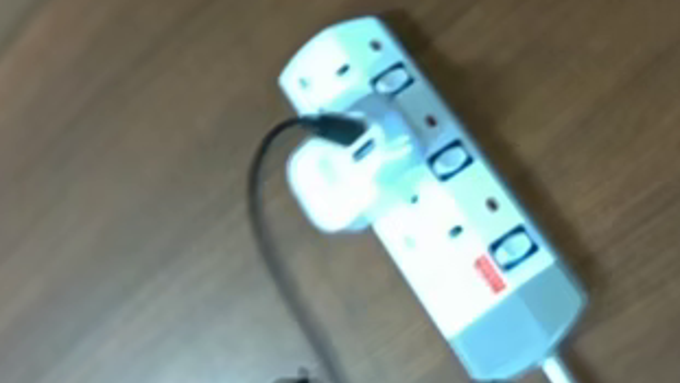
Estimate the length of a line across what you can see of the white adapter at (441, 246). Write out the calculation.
Actual size: about 20.5 cm
Edge pixels: (298, 54), (532, 368)
Size in pixels = sqrt((532 - 298)^2 + (368 - 54)^2) = 392 px
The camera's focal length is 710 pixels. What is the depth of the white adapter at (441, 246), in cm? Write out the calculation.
Distance from the camera = focal length * actual size / size in pixels = 710 * 20.5 / 392 = 37.1 cm
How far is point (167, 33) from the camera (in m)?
0.475
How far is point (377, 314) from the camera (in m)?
0.388
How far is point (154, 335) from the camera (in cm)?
45.3
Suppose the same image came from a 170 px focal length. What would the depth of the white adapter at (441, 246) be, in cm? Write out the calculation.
Distance from the camera = focal length * actual size / size in pixels = 170 * 20.5 / 392 = 8.9 cm
